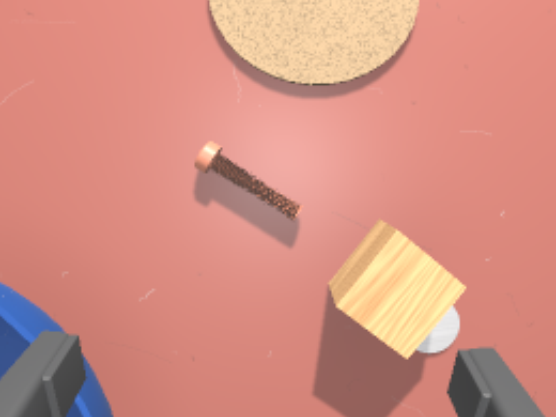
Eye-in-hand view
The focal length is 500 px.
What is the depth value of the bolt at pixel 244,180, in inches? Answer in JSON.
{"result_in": 7.6}
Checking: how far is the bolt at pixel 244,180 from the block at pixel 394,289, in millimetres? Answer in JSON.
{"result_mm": 71}
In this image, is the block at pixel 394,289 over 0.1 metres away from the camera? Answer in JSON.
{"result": true}
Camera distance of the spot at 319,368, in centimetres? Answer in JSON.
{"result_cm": 20.9}
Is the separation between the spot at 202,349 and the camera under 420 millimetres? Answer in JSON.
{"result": true}
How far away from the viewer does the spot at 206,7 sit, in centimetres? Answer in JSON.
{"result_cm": 19.6}
